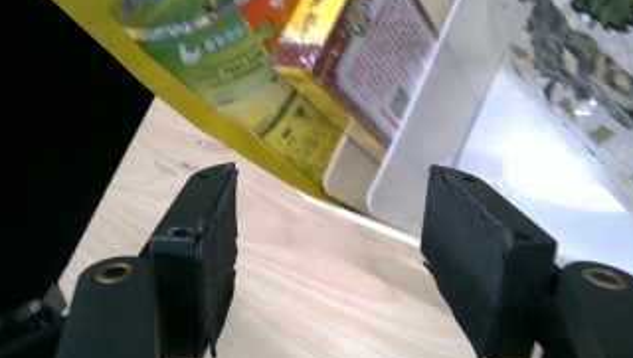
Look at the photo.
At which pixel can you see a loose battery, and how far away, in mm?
I can't tell, because I don't see any loose battery.
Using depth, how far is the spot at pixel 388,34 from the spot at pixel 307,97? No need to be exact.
Close to 40 millimetres.
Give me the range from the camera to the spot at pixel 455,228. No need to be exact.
That's 89 millimetres.
